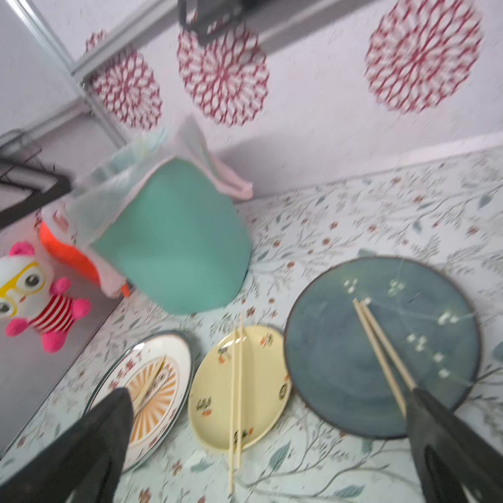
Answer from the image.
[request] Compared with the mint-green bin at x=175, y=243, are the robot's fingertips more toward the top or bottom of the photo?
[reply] bottom
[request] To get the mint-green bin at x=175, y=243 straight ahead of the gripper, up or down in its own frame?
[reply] down
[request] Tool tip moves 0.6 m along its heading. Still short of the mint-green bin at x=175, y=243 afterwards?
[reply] no
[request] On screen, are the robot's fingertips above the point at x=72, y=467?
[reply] yes
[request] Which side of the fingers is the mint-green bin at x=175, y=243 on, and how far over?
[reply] left: 0.140 m
